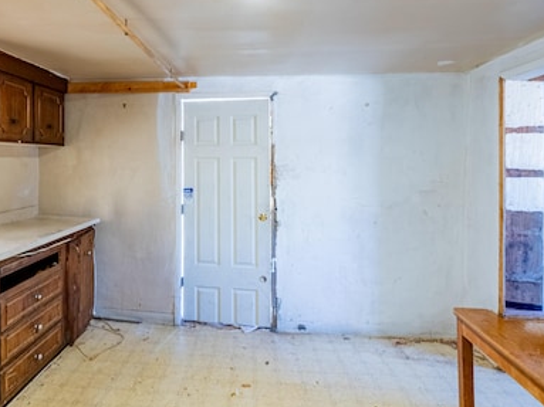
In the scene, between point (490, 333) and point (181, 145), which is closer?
point (490, 333)

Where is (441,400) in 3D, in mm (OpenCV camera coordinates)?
(995, 1189, 2701)

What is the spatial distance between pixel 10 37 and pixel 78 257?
172 cm

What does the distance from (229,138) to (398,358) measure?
85.1 inches

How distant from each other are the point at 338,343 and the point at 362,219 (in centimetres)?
104

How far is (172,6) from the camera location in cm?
171

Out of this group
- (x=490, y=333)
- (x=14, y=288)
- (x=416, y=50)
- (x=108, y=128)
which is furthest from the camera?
(x=108, y=128)

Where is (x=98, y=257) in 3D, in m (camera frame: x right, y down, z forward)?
(-1.61, 0.50, 3.45)

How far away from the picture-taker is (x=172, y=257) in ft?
11.3

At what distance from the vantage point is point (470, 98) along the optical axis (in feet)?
11.0

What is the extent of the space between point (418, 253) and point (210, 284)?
5.84 ft

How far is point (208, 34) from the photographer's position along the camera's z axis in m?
2.15

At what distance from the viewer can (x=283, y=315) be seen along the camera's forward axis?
3537 mm

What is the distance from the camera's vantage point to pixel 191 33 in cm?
211

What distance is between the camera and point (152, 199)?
340 centimetres

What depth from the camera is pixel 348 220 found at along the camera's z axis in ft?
11.4

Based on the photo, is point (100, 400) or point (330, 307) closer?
point (100, 400)

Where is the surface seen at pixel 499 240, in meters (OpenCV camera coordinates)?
(1.57, 0.24, 3.10)

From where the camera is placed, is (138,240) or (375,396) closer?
(375,396)

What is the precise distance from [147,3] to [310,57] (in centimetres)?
140

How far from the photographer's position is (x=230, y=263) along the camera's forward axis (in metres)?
3.50

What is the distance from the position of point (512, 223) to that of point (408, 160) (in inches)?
36.4

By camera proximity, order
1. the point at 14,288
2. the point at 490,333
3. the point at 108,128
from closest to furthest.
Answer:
the point at 490,333 < the point at 14,288 < the point at 108,128
